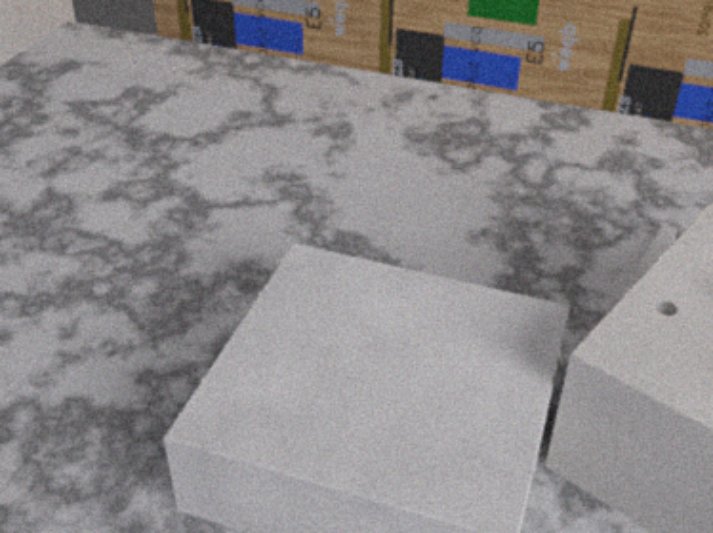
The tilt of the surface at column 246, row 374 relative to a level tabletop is 0 degrees.
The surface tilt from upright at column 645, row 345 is 90 degrees.
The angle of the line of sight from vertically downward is 50 degrees.
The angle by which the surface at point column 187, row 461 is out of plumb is 0 degrees.
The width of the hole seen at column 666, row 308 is 1.1 cm.
